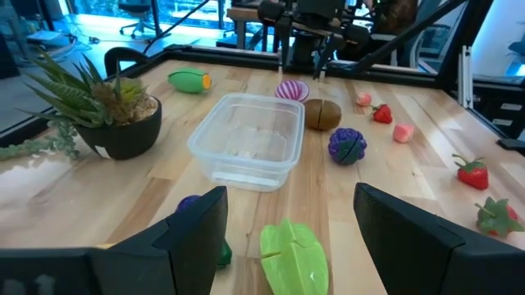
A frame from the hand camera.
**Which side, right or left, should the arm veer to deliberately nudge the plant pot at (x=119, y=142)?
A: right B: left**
B

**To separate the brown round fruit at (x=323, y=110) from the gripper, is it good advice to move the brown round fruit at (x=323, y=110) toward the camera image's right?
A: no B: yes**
B

